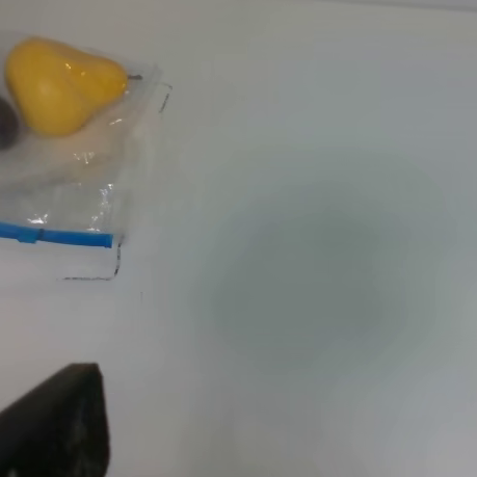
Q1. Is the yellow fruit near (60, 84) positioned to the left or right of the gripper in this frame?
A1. left

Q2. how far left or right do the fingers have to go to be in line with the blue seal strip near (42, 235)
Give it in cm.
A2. 18.5 cm to the left, roughly.

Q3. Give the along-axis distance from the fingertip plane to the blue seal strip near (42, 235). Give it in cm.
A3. Around 29.8 cm forward.

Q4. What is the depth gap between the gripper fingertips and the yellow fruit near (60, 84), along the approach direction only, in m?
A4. Around 0.399 m forward.

